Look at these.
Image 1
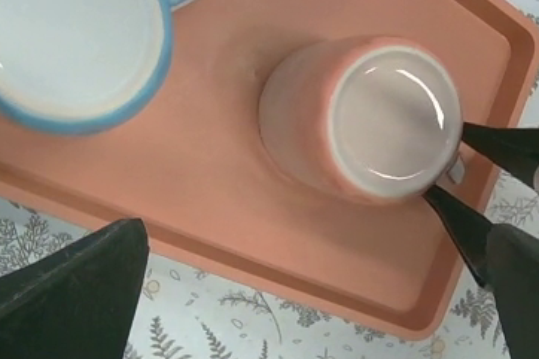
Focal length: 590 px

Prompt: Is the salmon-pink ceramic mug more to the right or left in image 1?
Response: right

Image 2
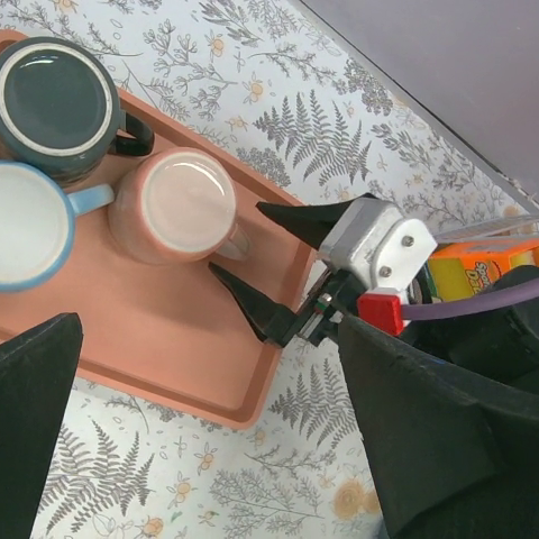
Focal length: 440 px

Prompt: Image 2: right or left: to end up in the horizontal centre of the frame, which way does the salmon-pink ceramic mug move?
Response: right

